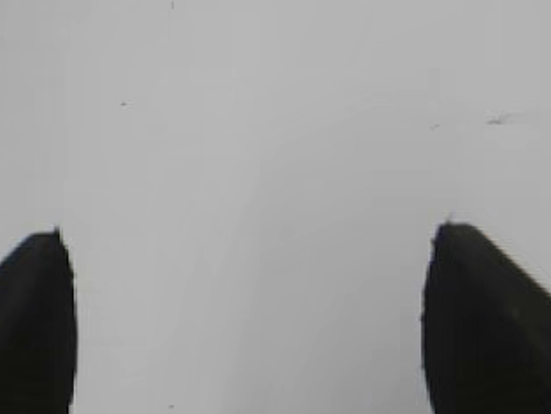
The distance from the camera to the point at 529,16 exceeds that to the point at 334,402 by 81 mm.
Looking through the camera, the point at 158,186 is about 365 mm away.
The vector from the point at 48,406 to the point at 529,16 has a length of 351 mm.
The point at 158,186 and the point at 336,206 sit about 75 mm from each other.
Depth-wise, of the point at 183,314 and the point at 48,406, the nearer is the point at 48,406.
